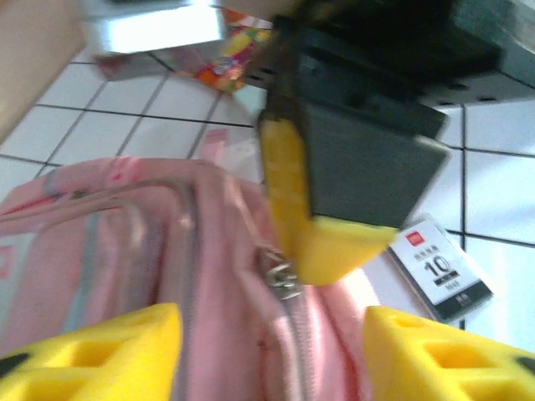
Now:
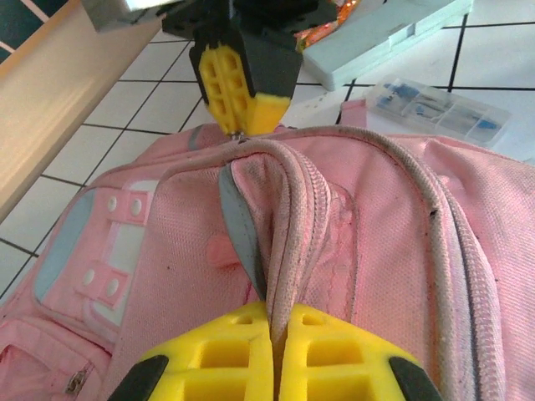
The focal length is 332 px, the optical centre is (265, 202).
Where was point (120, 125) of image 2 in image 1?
[41, 158]
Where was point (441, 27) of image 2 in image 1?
hidden
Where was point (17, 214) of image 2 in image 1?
out of view
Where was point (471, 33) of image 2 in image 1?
hidden
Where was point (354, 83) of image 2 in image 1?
hidden
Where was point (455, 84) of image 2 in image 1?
hidden
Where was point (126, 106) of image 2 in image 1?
[47, 136]
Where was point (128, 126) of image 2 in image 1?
[50, 160]
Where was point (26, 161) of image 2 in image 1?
out of view
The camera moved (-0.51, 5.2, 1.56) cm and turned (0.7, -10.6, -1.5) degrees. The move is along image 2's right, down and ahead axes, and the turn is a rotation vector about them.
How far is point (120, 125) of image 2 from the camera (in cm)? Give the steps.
Same point in image 1: (41, 158)
Lens distortion: small
With the camera's turn undone = (41, 158) rotated by (-0.7, 10.6, 1.5) degrees = (123, 162)
Shift in y = 162 - 125 = 37 px
Pixels from centre = 162 - 202 = -40 px
Depth = (focal length · move down - pixels from centre · move ahead) / shift = (332 · 5.2 - (-40) · 1.56) / 37 = (1726.4 - (-62.4)) / 37 = 1788.8 / 37 = 48.3 cm
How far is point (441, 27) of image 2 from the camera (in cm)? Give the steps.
Same point in image 1: hidden, so can't triangulate
Depth ≈ 38.0 cm
